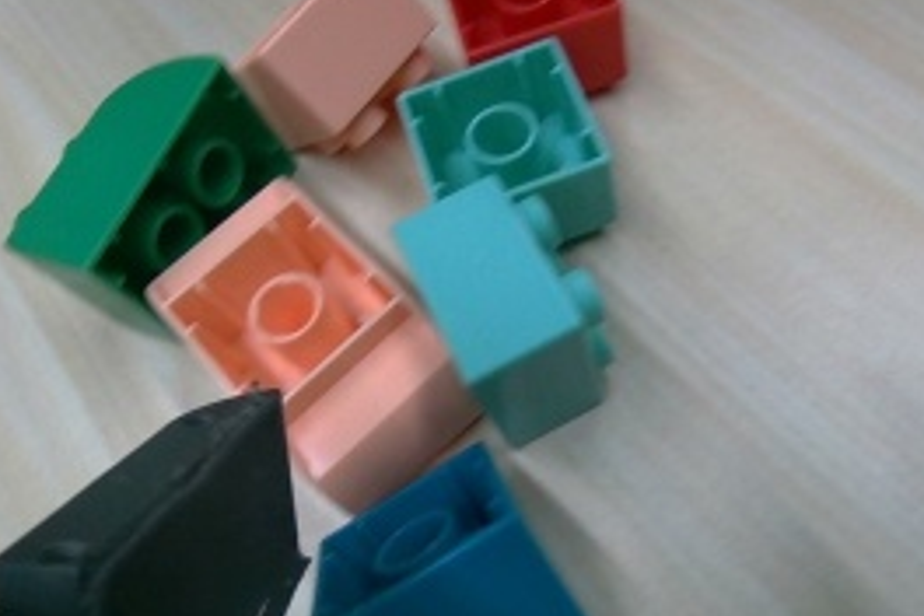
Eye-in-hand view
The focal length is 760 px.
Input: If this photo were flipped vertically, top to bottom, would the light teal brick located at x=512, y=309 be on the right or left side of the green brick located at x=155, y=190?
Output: right
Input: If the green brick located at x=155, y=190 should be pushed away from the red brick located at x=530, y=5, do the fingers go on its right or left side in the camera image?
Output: right
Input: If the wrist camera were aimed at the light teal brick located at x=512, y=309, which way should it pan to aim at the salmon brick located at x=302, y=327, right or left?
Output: left
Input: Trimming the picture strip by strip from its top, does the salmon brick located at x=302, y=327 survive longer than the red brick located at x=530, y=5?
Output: yes
